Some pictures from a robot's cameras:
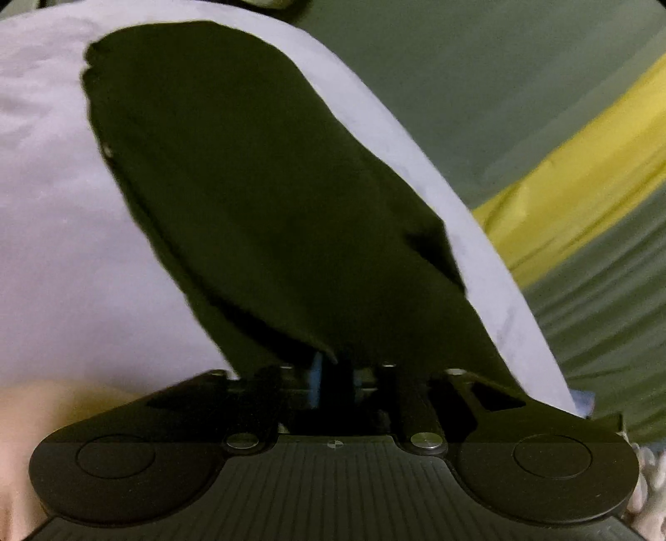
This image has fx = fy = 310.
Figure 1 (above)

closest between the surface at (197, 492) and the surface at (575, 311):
the surface at (197, 492)
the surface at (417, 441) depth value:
60 mm
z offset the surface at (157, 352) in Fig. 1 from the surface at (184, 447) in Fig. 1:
83 mm
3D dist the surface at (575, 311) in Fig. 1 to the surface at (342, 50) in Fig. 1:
1460 mm
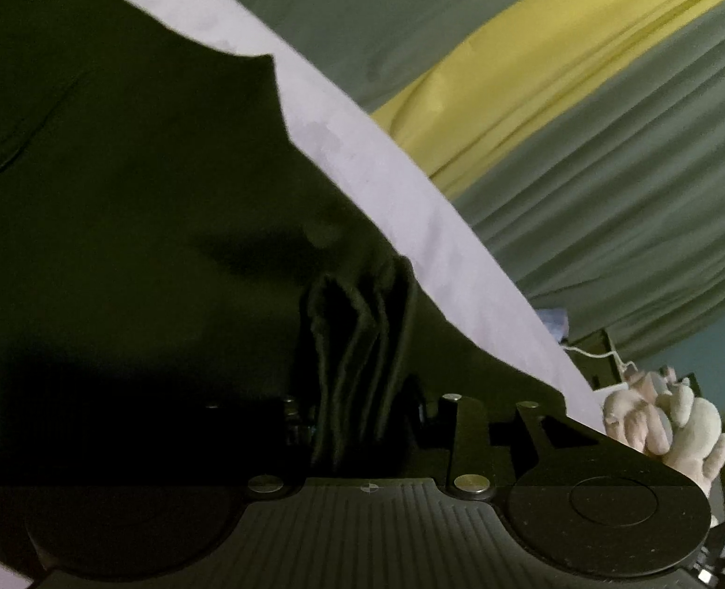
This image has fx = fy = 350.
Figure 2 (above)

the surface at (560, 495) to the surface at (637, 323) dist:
1513 mm
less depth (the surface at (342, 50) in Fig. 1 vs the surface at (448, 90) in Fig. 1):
the surface at (448, 90) in Fig. 1
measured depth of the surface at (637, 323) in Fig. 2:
1095 mm
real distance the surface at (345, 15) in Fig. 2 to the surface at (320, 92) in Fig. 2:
691 mm
